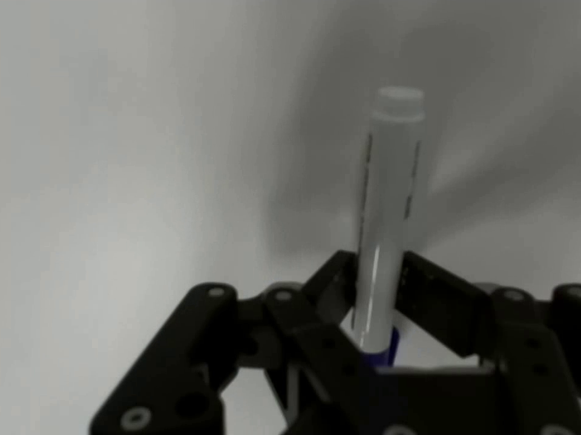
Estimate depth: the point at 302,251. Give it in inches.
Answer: approximately 7.3 in
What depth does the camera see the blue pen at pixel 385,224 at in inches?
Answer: approximately 5.7 in
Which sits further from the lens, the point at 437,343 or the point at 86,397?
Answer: the point at 86,397
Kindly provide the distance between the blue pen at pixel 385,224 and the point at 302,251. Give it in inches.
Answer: approximately 1.9 in
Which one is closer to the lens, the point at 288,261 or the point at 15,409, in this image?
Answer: the point at 288,261
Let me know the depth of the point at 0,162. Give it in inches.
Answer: approximately 6.6 in
